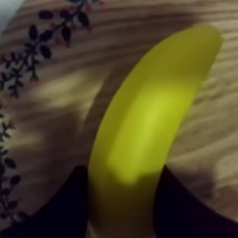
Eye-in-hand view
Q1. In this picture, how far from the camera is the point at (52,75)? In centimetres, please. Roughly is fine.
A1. Around 14 centimetres.

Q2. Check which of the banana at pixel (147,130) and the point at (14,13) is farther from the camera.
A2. The point at (14,13) lies farther out.

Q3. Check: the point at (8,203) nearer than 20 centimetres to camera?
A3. yes

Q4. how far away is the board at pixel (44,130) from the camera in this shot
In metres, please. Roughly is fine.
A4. Estimated at 0.15 metres.

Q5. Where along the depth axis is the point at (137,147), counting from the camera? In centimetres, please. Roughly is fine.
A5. The depth is 10 centimetres.

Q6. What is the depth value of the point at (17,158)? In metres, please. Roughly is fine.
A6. Approximately 0.15 metres.

